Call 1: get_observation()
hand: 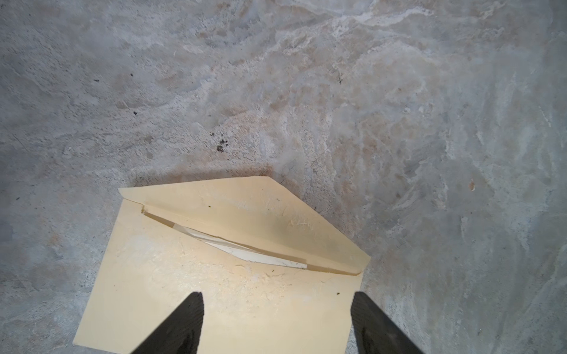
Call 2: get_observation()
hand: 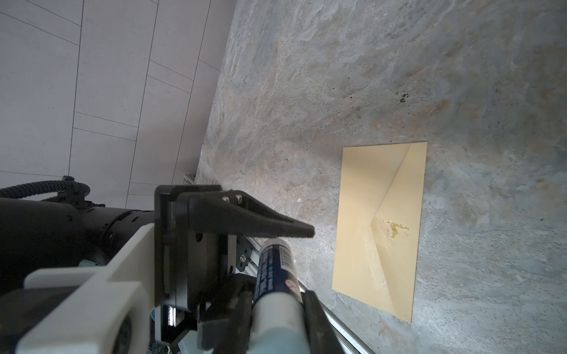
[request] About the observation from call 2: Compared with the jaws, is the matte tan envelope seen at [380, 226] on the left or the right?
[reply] right
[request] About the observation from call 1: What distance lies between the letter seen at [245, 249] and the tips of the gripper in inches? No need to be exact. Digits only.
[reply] 3
